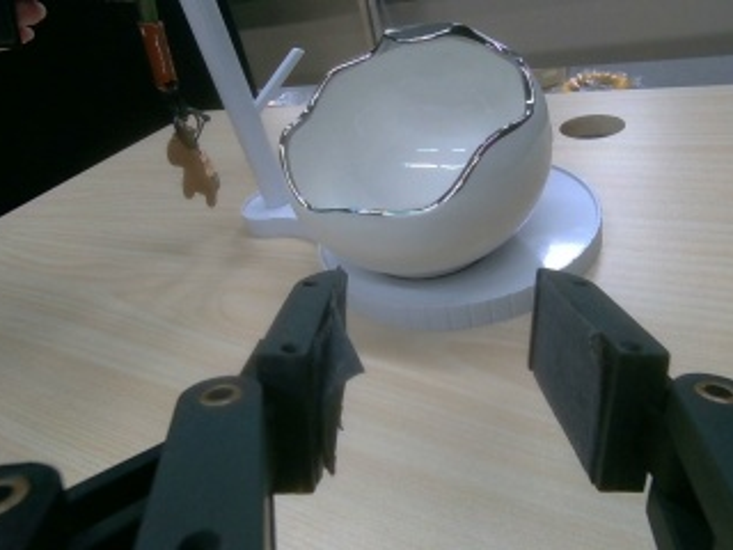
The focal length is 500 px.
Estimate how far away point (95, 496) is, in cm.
6.3
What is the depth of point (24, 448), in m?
0.24
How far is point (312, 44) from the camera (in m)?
1.68
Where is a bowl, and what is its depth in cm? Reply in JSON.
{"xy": [415, 145], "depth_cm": 29.4}
